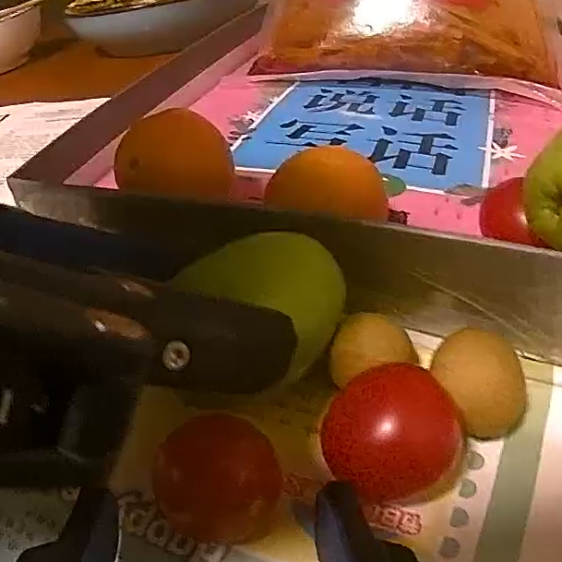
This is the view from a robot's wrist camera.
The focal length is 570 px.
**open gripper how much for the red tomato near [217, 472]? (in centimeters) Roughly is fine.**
3 cm

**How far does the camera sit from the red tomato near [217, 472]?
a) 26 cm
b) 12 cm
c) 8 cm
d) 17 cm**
b

